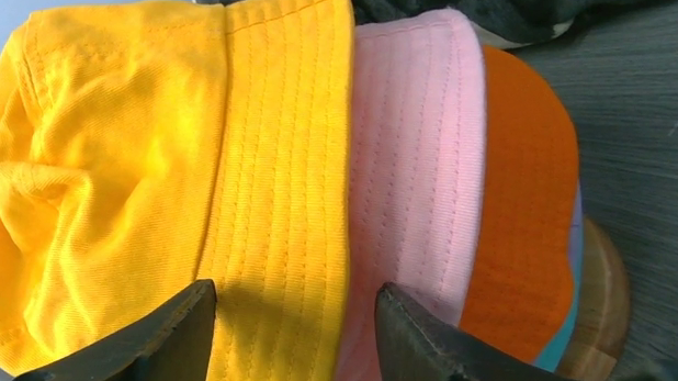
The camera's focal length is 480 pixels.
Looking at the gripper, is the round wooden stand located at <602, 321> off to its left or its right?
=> Pretty sure it's right.
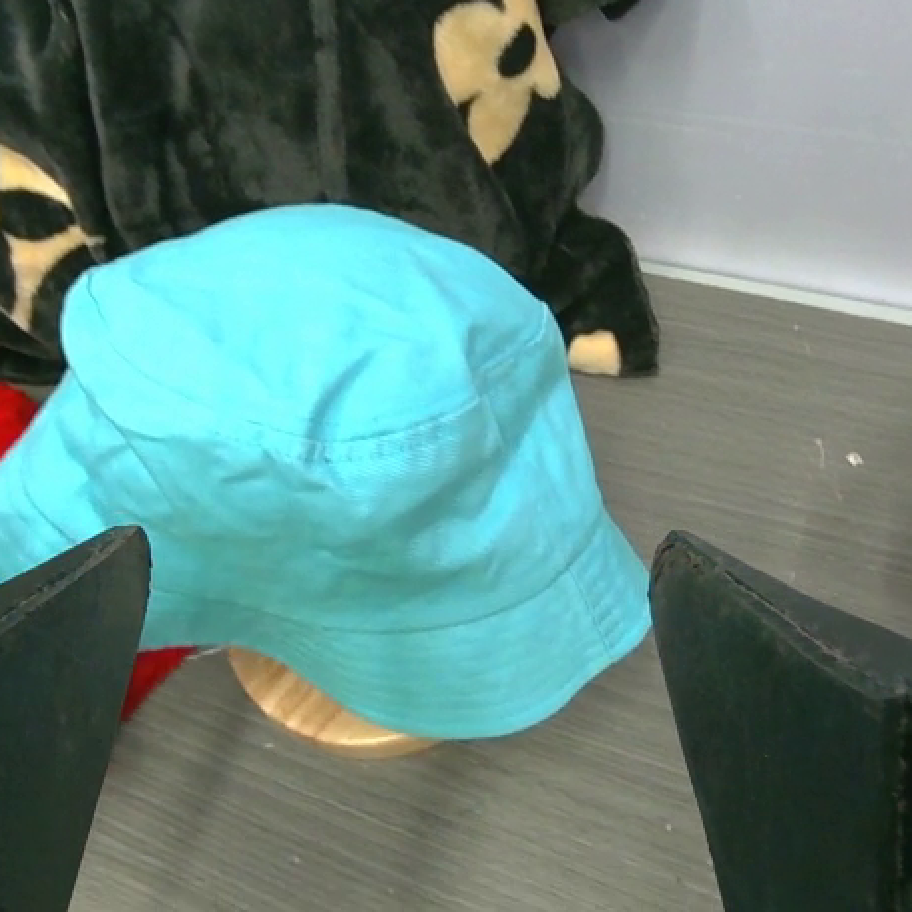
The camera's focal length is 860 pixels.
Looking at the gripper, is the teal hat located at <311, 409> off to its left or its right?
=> Pretty sure it's left.
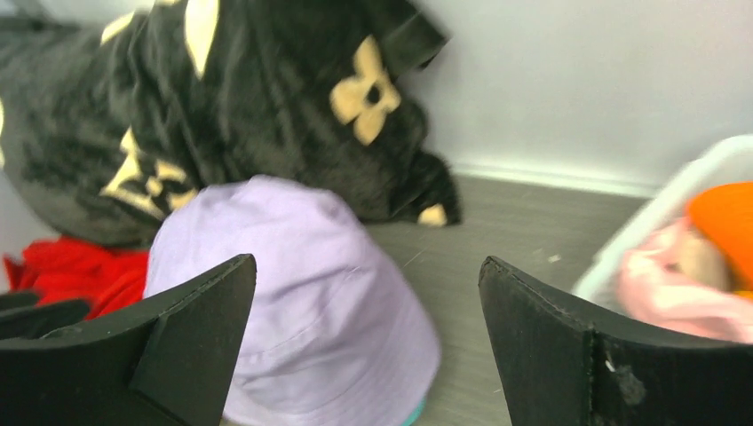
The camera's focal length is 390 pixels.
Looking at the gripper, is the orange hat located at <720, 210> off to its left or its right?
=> Pretty sure it's right.
